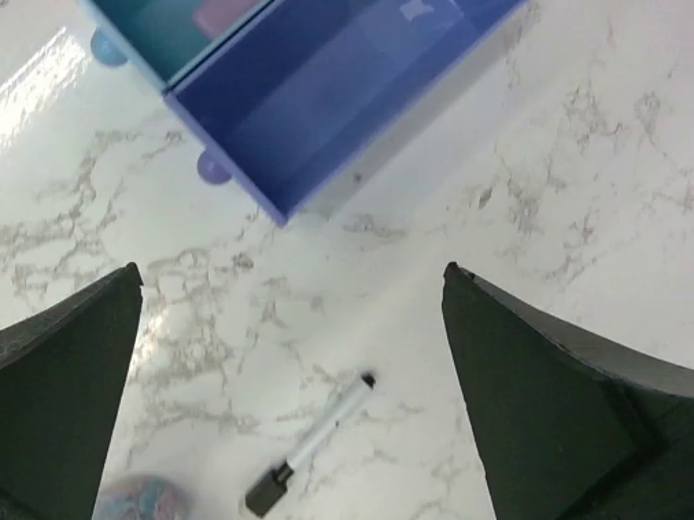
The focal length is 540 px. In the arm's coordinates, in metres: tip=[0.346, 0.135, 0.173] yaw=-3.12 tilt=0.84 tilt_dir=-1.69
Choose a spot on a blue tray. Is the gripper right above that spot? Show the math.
Blue tray: pixel (285, 92)
Going straight down, the gripper lands at: (249, 234)
Gap right in the image ~ 0.021 m
Gap up in the image ~ 0.080 m
Image right, in the arm's axes = (cos(yaw), sin(yaw)) = (cos(-3.12), sin(-3.12)) = (-1.000, -0.022)
Image up, in the arm's axes = (-sin(yaw), cos(yaw)) = (0.022, -1.000)
Move = gap right * image right + gap up * image up = 0.021 * (-1.000, -0.022) + 0.080 * (0.022, -1.000) = (-0.019, -0.080) m
Target = tip + move = (0.346, 0.135) + (-0.019, -0.080) = (0.327, 0.055) m
Length of the move = sqrt((-0.019)**2 + (-0.080)**2) = 0.082 m
Lined up (within 0.02 m)? 0.082 >= 0.02, so no
